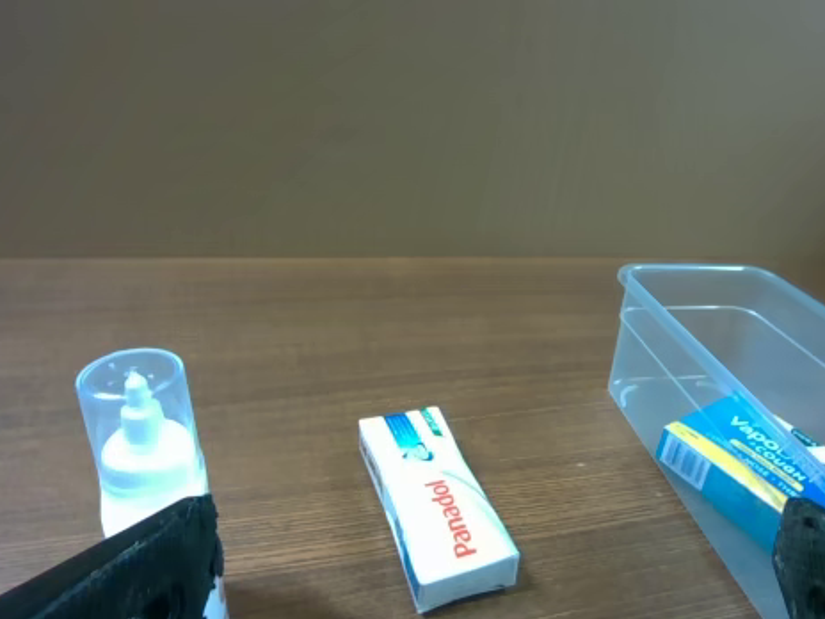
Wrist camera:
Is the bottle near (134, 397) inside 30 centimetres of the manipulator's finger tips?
yes
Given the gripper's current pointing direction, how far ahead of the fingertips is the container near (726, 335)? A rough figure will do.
0.33 metres
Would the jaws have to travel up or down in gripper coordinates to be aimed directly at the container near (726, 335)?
down
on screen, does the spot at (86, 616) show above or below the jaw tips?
below
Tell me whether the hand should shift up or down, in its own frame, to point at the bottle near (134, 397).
down
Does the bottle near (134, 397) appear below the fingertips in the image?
no
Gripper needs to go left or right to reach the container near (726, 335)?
right
